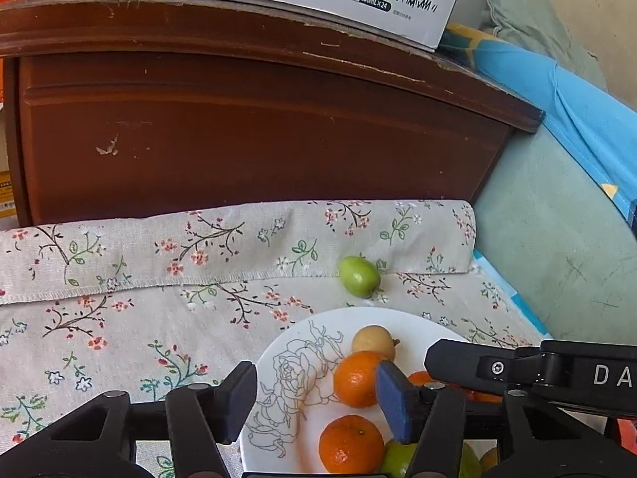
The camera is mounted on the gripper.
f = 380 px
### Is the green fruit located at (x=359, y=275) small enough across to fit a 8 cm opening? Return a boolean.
true

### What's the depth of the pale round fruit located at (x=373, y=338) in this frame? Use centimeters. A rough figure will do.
24 cm, roughly.

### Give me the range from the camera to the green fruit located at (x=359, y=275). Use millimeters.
Maybe 292 mm.

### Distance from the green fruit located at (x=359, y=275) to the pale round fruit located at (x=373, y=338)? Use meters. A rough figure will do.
Best guess: 0.07 m.

